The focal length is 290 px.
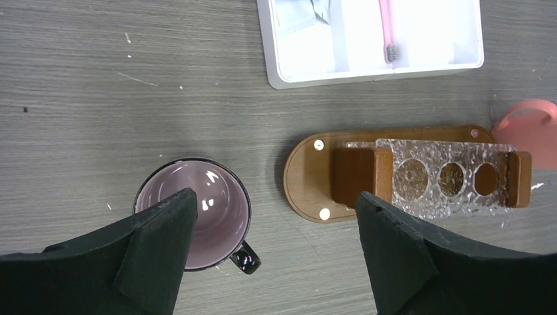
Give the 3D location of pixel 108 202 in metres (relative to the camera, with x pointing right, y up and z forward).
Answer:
(-0.167, -0.045, 0.282)

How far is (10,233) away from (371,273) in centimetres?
31.6

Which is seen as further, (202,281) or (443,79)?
(443,79)

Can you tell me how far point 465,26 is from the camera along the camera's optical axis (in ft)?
1.197

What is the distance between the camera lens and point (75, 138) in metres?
0.273

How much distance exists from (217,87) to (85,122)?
5.16 inches

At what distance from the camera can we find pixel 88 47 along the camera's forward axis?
27.3cm

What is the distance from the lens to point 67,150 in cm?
27.1

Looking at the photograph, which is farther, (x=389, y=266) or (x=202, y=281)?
(x=202, y=281)

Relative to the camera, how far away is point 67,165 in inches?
10.69

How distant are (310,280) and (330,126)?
187 millimetres

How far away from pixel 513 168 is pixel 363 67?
195 millimetres

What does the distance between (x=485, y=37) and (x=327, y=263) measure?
385 mm

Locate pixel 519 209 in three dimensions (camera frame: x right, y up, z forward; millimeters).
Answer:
(373, -81, 439)

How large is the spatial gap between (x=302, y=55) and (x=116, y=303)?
0.301 meters

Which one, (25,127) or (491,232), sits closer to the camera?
(25,127)

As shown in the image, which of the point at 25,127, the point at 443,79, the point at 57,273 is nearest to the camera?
the point at 57,273

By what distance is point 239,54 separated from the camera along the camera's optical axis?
31.3 cm

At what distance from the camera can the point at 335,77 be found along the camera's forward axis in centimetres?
30.0

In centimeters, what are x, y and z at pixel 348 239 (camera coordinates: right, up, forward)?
(8.7, -10.3, 35.8)

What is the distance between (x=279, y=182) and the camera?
33.0 centimetres

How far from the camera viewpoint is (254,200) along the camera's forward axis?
0.323 m

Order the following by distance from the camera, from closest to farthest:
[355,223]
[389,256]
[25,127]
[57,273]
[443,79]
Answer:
[57,273] < [389,256] < [25,127] < [355,223] < [443,79]
